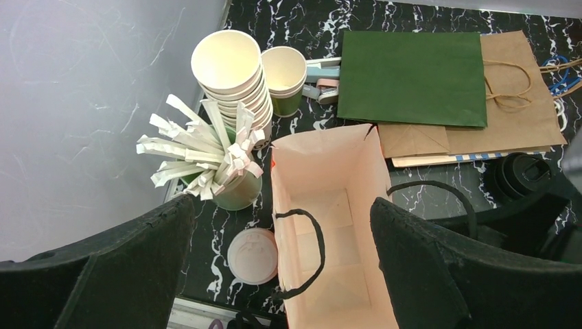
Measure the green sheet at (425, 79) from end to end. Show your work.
Physical span ~ 26.7 cm
Endpoints: (339, 78), (483, 80)
Span in the image = sqrt((483 - 339)**2 + (80 - 78)**2) = 144 px
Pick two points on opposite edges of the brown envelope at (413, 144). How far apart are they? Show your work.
Physical span ~ 5.8 cm
Endpoints: (413, 125), (413, 155)
Span in the image = 155 - 125 = 30 px
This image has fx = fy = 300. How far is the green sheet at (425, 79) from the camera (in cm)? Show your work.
Depth = focal length * physical span / span in the image = 300 * 26.7 / 144 = 55.6 cm
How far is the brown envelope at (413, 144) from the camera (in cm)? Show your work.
Depth = focal length * physical span / span in the image = 300 * 5.8 / 30 = 58.0 cm
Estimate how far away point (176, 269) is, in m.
0.127
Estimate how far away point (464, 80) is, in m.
0.553
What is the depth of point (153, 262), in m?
0.105
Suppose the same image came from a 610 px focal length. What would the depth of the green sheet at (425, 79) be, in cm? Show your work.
Depth = focal length * physical span / span in the image = 610 * 26.7 / 144 = 113.1 cm
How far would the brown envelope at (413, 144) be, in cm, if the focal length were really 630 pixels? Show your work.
Depth = focal length * physical span / span in the image = 630 * 5.8 / 30 = 121.8 cm
